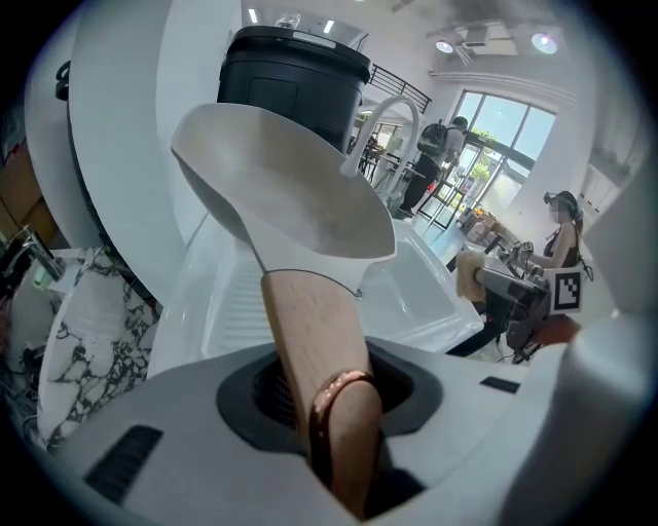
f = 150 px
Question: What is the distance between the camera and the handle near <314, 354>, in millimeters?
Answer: 59 millimeters

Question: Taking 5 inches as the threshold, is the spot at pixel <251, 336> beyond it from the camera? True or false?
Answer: True

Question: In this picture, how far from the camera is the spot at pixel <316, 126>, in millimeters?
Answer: 457 millimeters

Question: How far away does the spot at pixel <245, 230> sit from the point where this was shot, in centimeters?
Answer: 8.4 centimeters

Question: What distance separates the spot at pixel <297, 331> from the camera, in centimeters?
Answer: 6.2 centimeters

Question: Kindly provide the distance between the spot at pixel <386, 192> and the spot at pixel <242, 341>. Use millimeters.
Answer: 475 millimeters

